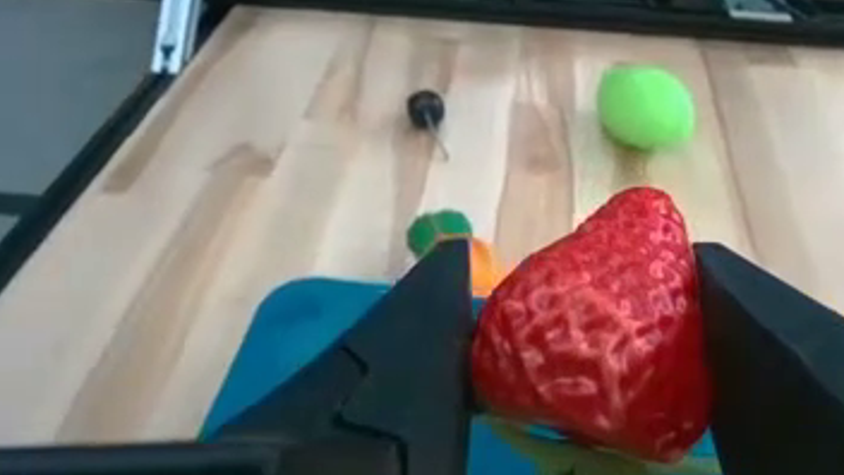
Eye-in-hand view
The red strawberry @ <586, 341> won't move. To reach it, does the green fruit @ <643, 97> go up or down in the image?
Down.
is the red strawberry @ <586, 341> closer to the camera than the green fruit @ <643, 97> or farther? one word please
Closer.
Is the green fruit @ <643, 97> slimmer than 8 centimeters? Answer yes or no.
Yes.
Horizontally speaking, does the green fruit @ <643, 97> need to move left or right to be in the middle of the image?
Left.
